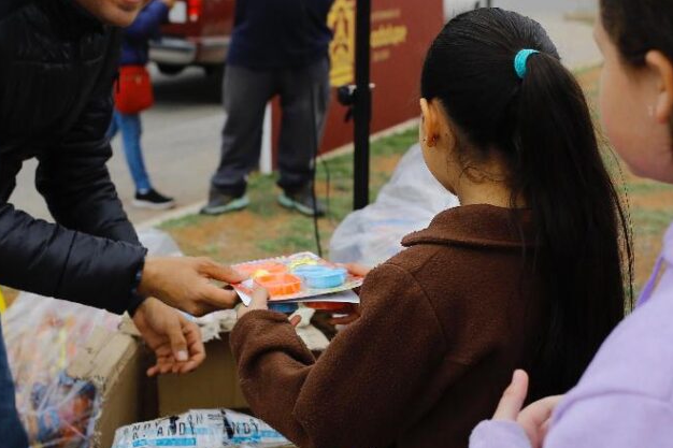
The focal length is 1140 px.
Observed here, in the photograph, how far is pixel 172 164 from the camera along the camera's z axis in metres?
7.95

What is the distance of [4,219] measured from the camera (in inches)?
83.6

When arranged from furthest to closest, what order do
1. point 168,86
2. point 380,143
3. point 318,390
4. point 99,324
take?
point 168,86, point 380,143, point 99,324, point 318,390

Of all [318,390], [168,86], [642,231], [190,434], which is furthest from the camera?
[168,86]

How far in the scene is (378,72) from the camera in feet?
27.0

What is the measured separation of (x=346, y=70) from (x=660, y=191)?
2182 mm

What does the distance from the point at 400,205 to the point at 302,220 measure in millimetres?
2508

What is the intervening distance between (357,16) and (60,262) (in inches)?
74.0

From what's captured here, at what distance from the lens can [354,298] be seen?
2051mm

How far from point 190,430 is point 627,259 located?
1110 mm

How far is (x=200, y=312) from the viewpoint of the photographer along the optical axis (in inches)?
87.0

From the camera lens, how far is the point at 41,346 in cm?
343

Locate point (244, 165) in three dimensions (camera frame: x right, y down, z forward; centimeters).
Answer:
(-51, -32, 636)

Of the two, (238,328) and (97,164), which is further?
(97,164)

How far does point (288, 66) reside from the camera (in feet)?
19.9

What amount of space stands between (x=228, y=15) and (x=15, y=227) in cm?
823

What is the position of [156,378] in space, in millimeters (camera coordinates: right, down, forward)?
(-482, 414, 3054)

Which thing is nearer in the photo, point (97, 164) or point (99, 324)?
point (97, 164)

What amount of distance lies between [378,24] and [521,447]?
7.01 meters

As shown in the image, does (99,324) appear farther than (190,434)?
Yes

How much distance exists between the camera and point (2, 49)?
214 cm

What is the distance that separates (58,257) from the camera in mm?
2140

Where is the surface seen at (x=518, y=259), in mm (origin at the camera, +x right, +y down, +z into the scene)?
(270, 52, 1688)
